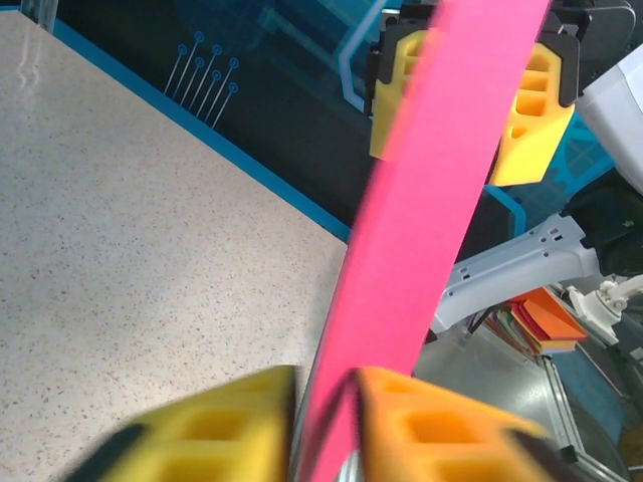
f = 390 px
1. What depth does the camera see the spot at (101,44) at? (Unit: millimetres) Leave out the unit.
739
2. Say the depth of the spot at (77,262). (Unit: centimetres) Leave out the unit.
43.0
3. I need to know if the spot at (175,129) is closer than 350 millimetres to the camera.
nope
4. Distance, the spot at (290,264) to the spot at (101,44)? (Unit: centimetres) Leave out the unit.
56.5
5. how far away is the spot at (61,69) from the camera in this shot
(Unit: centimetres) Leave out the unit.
62.1
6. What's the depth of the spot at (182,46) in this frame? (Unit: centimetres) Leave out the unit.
70.8
